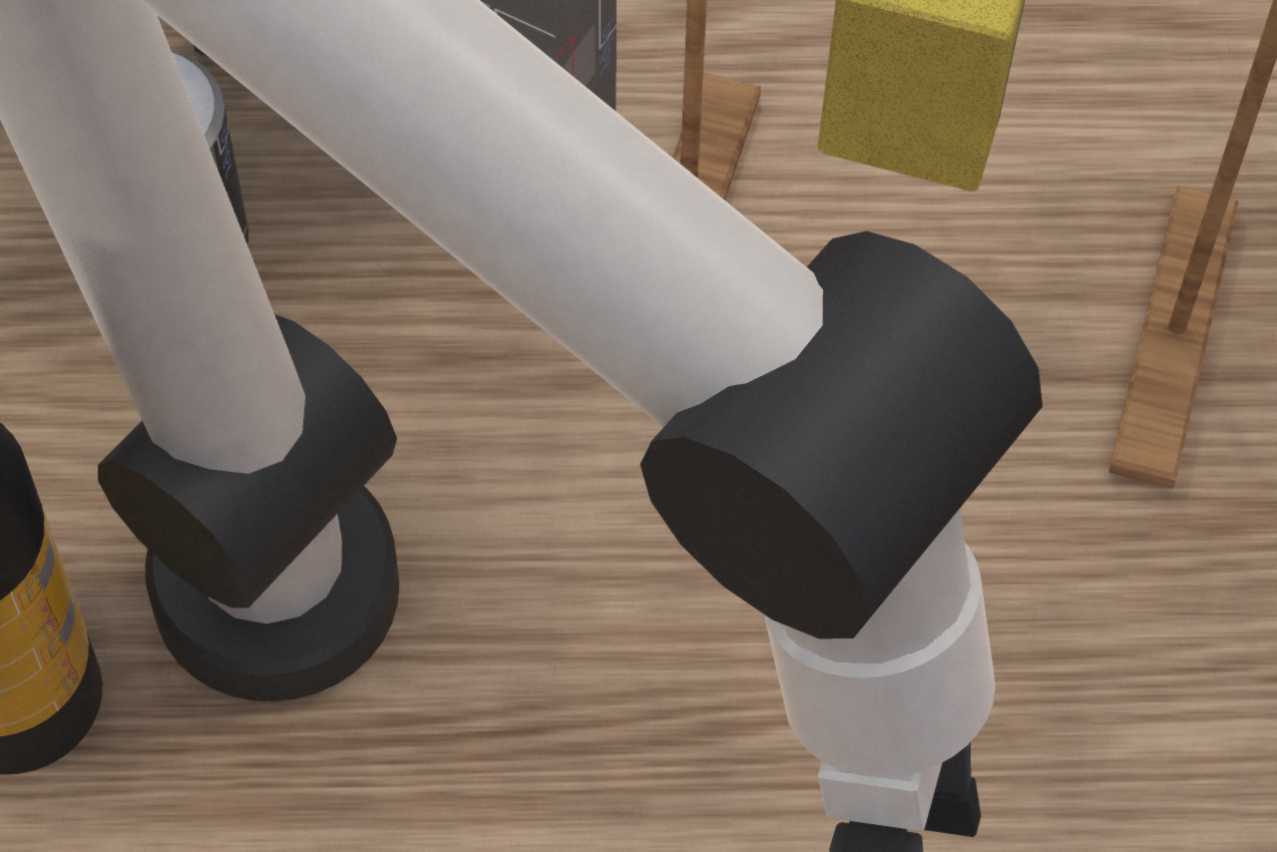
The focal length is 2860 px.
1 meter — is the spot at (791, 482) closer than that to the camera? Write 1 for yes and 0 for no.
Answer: 1
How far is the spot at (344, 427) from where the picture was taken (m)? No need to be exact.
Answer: It's 1.1 meters away.
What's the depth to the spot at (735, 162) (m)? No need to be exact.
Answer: 1.4 meters from the camera.
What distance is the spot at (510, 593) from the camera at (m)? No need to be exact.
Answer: Its depth is about 1.3 meters.
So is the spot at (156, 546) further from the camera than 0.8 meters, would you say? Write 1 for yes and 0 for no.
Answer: 1
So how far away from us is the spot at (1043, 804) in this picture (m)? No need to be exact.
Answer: Around 1.2 meters.
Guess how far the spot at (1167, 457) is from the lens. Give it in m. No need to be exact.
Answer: The depth is 1.3 meters.
